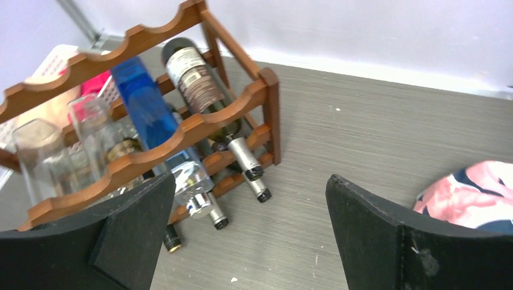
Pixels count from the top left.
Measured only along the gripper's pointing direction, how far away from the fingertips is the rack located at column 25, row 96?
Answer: Roughly 0.221 m.
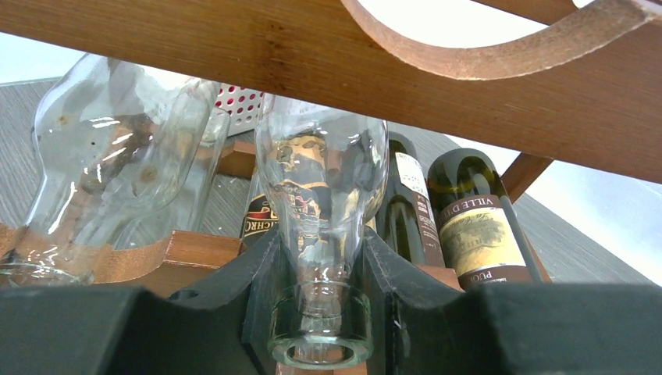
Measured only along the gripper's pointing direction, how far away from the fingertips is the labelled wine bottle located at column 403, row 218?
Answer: Roughly 0.078 m.
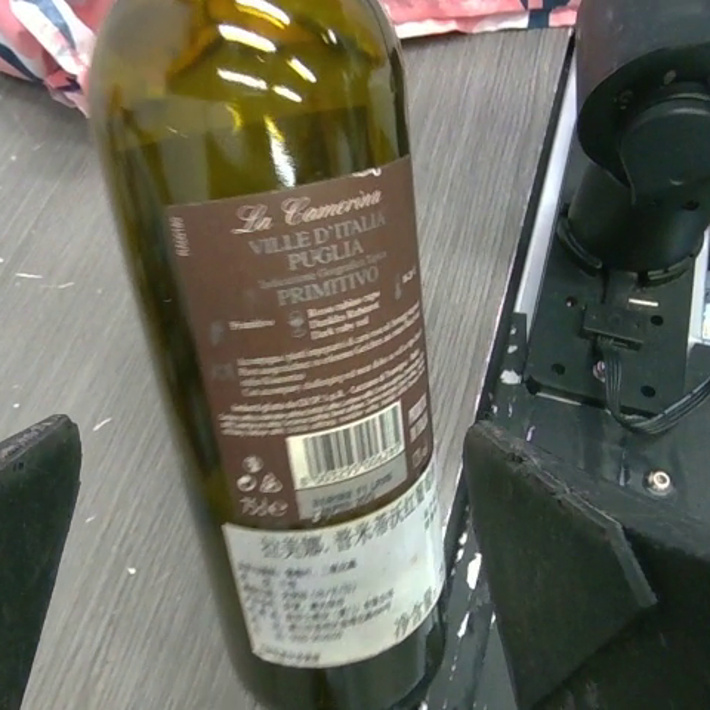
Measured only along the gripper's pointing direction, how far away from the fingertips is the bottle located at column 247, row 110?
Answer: Roughly 0.035 m.
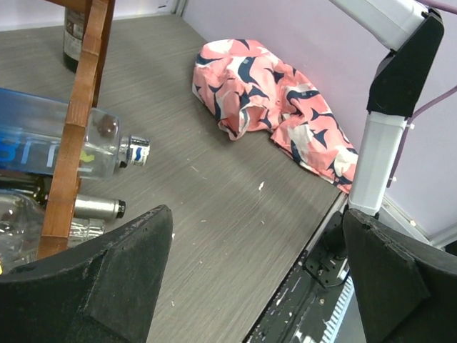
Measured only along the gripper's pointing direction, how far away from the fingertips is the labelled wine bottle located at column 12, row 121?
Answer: Roughly 0.135 m.
